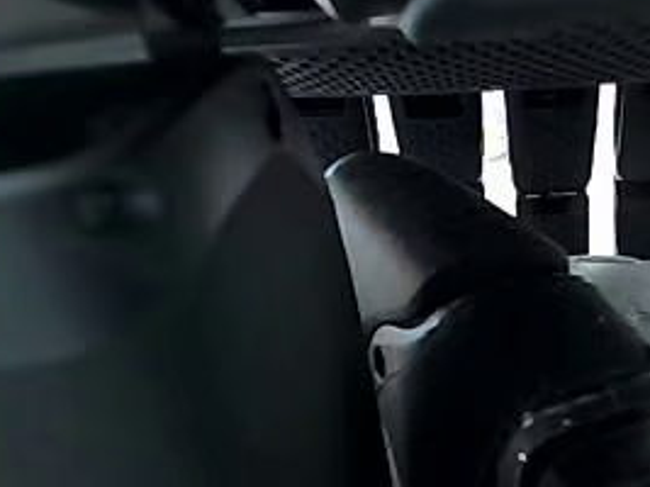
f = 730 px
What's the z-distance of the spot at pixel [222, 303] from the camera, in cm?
5.3 centimeters.
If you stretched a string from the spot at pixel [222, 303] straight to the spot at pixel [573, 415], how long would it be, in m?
0.028 meters.
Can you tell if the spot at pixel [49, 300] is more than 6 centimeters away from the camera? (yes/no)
No.
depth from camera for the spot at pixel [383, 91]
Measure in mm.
90 millimeters.
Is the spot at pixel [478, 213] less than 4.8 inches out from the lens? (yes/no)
Yes.
